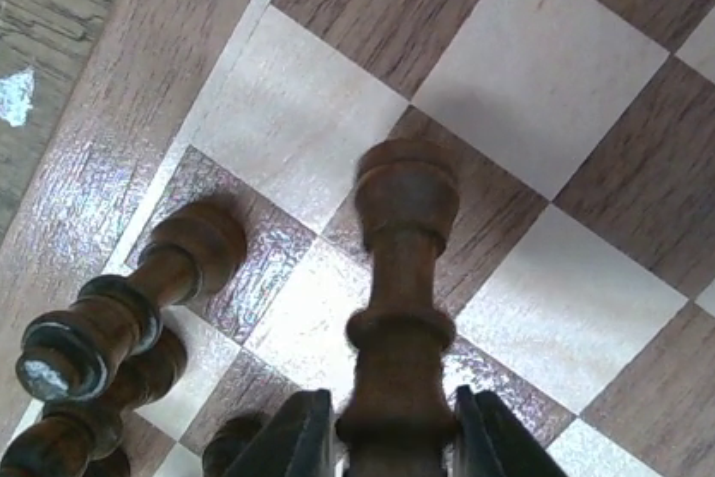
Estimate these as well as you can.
The straight-line distance between the gripper tips and the dark brown chessman at (78, 345) is 4.5 centimetres.
